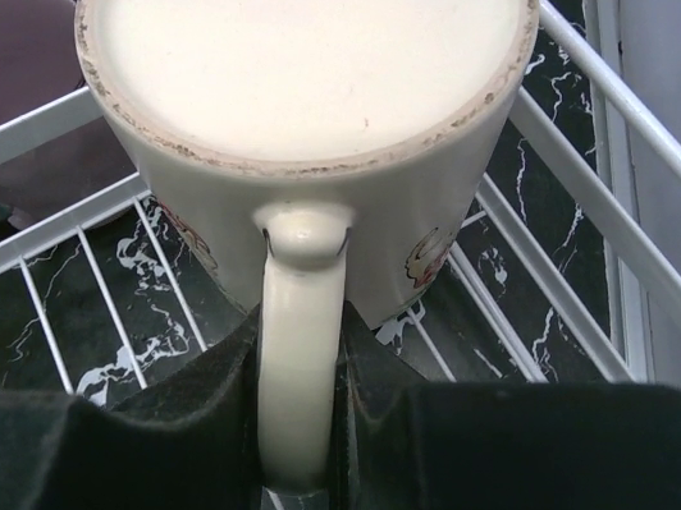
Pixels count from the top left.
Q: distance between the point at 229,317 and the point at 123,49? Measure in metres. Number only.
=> 0.163
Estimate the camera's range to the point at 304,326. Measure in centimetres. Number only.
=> 9.5
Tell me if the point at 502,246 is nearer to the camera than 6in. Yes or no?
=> no
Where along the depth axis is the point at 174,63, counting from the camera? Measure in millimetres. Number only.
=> 99
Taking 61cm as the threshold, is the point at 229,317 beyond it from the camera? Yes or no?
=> no
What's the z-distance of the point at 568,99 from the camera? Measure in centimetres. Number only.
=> 28.8
